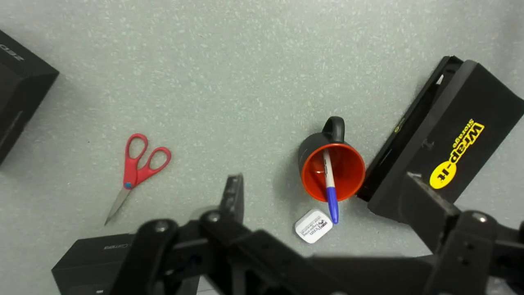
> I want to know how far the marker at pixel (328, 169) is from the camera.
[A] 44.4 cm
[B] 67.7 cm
[A]
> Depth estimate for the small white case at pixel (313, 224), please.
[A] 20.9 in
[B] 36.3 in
[A]
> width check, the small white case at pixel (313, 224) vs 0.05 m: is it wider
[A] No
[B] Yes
[B]
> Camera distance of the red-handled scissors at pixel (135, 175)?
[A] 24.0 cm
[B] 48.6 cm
[B]
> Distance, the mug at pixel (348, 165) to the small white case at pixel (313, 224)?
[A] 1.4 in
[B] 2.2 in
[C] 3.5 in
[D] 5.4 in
[D]
